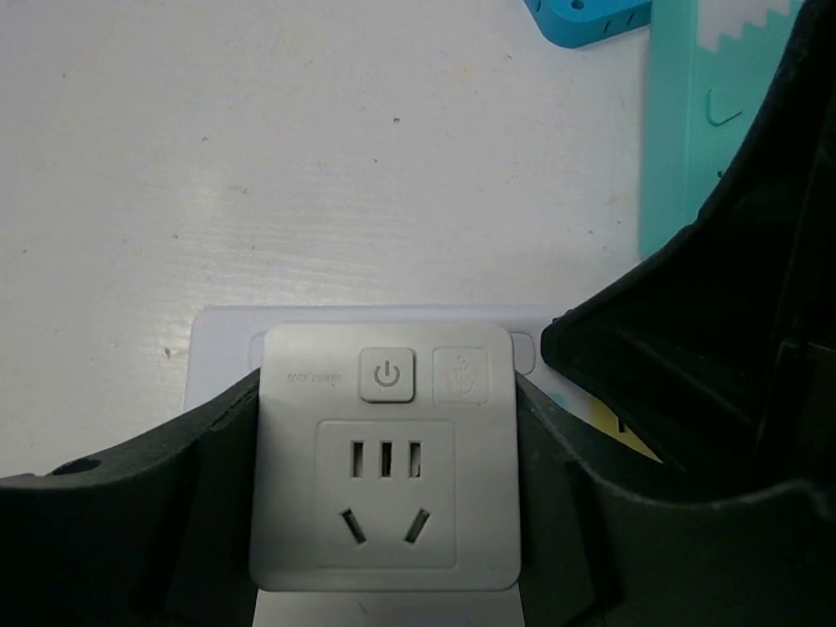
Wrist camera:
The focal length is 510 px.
what depth is the white power strip @ <387, 464> at
I need it in m. Answer: 0.113 m.
I'm curious how wide the white power strip @ <387, 464> is. I need it in m. Answer: 0.057 m.
